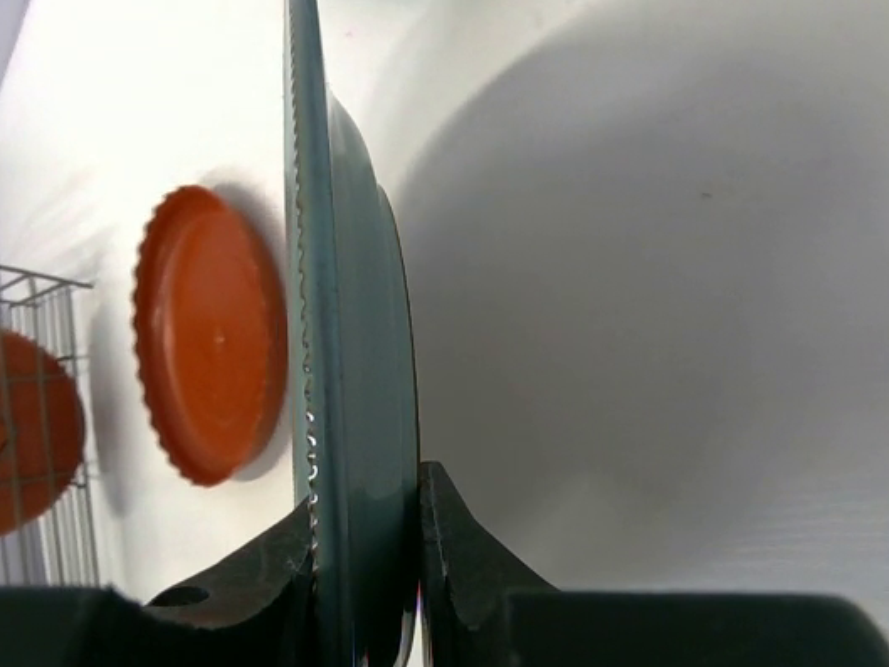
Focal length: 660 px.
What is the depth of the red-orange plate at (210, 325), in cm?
37.6
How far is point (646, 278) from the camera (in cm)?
19.3
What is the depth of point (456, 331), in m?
0.251
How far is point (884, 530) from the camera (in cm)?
15.4
